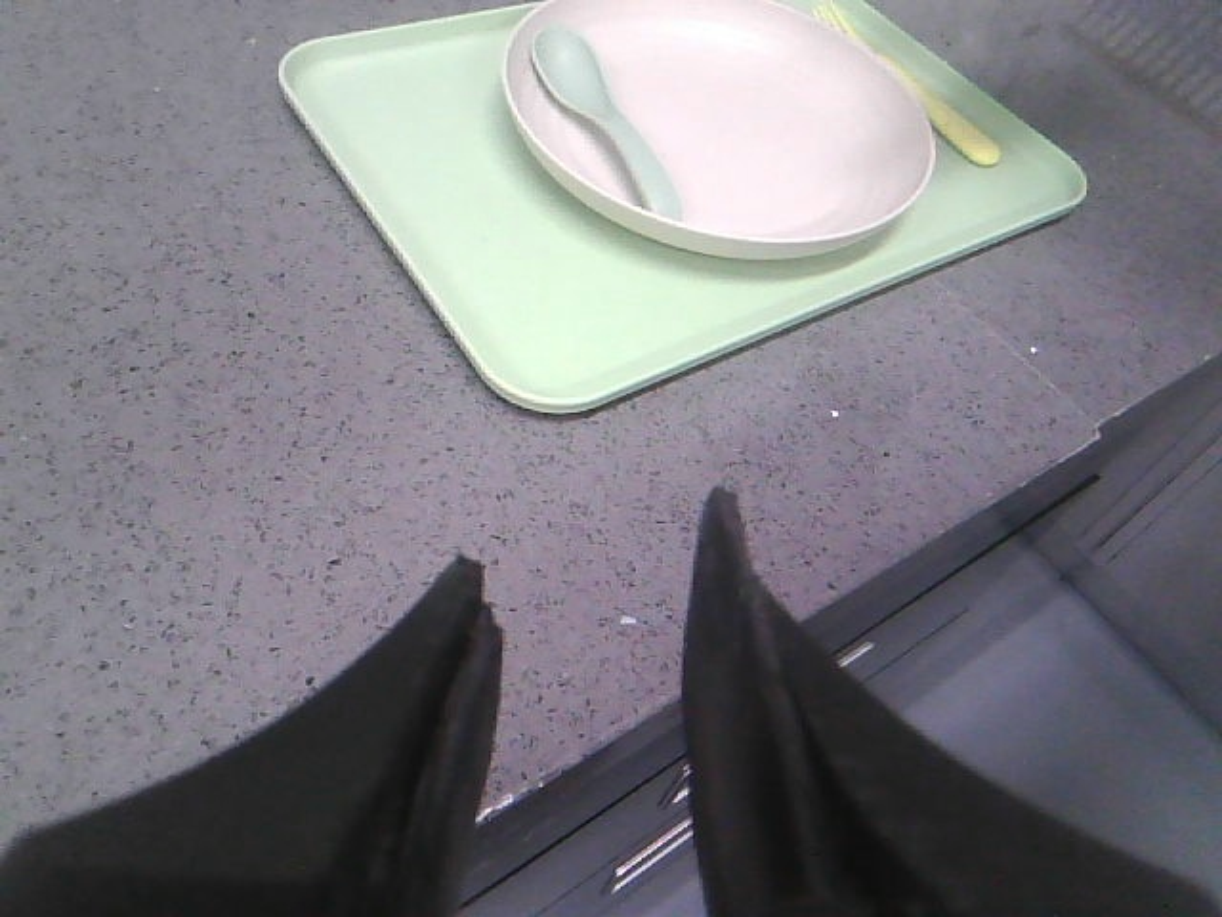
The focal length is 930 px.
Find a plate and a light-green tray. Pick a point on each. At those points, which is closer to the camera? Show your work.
Plate: pixel (791, 142), depth ~ 51.0 cm
Light-green tray: pixel (569, 310), depth ~ 40.6 cm
Comparison: 40.6 < 51.0
Closer: light-green tray
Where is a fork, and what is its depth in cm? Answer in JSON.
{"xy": [978, 148], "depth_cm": 53.7}
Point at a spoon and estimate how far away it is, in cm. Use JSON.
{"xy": [566, 65], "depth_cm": 49.2}
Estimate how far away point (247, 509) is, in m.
0.33
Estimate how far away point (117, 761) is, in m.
0.27
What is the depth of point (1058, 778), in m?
1.04
